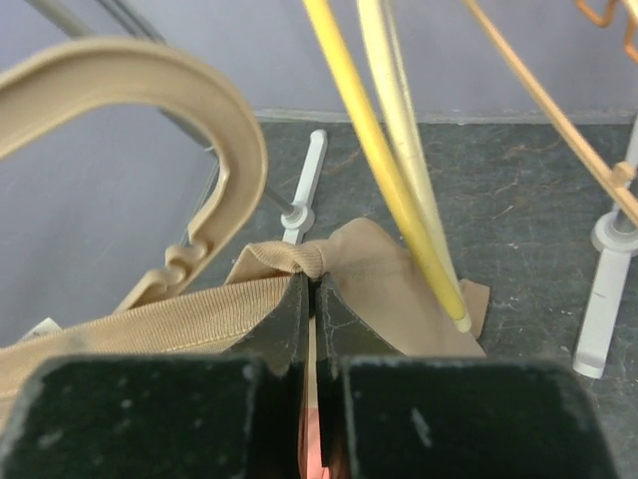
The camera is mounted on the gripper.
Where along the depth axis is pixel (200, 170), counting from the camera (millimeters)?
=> approx. 944 mm
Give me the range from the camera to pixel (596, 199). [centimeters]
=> approx. 53.1 cm
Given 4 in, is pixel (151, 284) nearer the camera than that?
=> no
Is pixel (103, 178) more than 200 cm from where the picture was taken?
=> no
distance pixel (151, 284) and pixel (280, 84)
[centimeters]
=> approx. 69.5 cm
